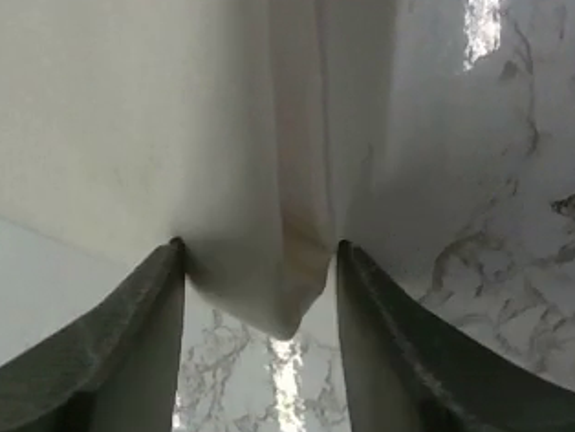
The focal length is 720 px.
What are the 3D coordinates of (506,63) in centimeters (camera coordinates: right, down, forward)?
(3.6, -2.5, 11.6)

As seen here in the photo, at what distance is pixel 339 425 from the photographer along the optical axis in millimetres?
178

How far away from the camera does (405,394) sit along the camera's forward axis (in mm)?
79

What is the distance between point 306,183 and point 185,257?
3.0 centimetres

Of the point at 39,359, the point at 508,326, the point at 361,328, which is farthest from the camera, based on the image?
the point at 508,326

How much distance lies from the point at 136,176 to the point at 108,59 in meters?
0.025

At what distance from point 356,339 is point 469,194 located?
0.111 feet

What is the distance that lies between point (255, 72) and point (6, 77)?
0.239 ft

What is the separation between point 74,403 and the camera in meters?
0.073

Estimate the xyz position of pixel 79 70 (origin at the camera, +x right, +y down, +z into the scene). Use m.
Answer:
(-0.044, -0.031, 0.149)

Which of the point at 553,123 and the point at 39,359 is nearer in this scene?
the point at 39,359

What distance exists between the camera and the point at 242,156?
130 mm

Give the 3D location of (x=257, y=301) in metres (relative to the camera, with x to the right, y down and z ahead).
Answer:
(-0.006, 0.017, 0.143)

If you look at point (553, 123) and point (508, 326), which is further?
point (508, 326)

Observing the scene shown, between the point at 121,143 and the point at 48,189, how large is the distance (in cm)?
3.3

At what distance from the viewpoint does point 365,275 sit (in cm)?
12.4

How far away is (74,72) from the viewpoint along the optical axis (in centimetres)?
15.0

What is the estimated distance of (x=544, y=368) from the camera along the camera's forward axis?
0.447ft

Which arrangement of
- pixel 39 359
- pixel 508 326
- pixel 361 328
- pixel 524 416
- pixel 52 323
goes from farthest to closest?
pixel 52 323, pixel 508 326, pixel 361 328, pixel 39 359, pixel 524 416

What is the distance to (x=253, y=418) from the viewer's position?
0.648ft

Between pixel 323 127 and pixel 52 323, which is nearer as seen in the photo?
pixel 323 127

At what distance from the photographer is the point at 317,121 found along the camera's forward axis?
0.455ft

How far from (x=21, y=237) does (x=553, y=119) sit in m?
0.179
